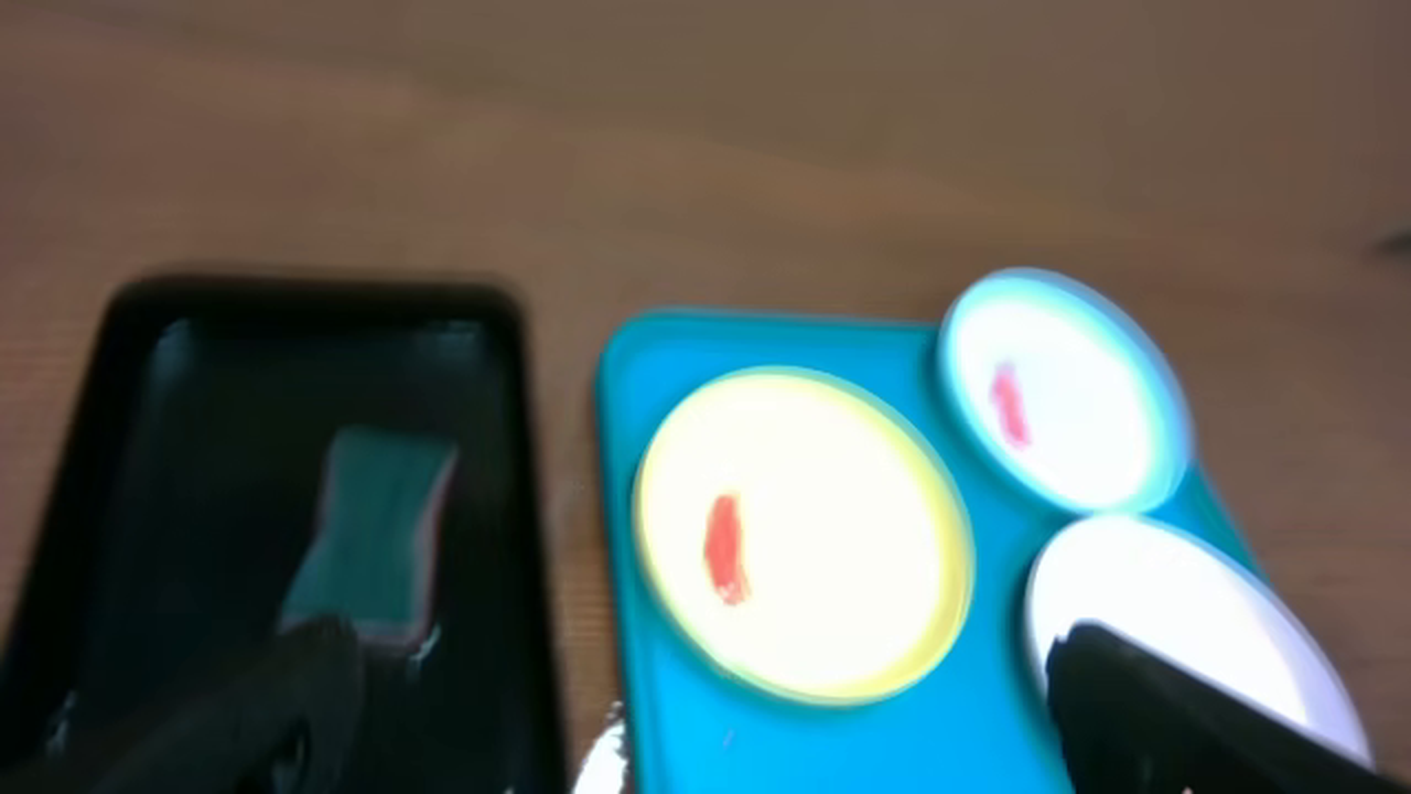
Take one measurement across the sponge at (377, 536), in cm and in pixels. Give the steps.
True span ≈ 4.9 cm
Opposite edges: (317, 526), (434, 546)
Span in the image = √((434 - 317)² + (546 - 526)²) = 119 px
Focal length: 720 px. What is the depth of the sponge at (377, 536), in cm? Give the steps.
Depth = focal length · true span / span in the image = 720 · 4.9 / 119 = 29.6 cm
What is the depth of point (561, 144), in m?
0.53
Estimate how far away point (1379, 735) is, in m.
0.42
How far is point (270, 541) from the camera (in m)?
0.31
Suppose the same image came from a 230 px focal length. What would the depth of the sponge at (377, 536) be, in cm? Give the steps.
Depth = focal length · true span / span in the image = 230 · 4.9 / 119 = 9.5 cm
